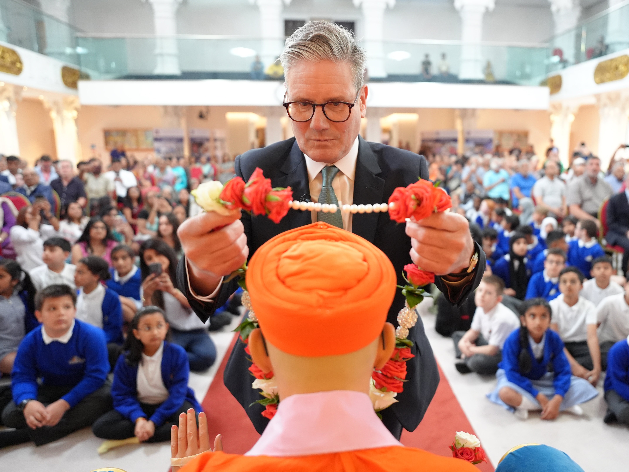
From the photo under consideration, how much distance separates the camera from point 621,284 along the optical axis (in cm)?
443

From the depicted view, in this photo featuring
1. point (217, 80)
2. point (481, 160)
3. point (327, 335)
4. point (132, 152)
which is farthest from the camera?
point (132, 152)

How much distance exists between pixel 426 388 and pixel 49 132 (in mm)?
17253

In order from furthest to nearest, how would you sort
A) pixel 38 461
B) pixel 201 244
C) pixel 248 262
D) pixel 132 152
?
1. pixel 132 152
2. pixel 38 461
3. pixel 248 262
4. pixel 201 244

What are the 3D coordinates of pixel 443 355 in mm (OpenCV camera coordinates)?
(1131, 1051, 3965)

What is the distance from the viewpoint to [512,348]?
3143mm

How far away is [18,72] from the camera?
9947 mm

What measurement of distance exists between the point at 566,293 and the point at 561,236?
1323 millimetres

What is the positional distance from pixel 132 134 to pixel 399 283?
16.3 meters

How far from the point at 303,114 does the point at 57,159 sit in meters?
15.0

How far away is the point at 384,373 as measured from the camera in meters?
1.07

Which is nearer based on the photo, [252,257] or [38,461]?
[252,257]

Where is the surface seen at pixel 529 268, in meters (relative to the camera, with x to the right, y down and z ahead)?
(2.32, 0.35, 4.83)

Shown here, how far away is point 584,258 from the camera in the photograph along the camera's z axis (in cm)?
461

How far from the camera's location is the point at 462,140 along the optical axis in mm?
15803

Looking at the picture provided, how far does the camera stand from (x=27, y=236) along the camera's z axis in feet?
15.1

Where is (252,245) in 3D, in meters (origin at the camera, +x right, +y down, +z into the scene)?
(-0.18, 0.03, 1.34)

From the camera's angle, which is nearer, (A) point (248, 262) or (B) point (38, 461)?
(A) point (248, 262)

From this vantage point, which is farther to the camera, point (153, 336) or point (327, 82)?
point (153, 336)

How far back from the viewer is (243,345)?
4.39 ft

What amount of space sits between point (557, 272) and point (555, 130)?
1210cm

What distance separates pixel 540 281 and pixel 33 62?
11.6 meters

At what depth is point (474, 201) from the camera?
22.4 feet
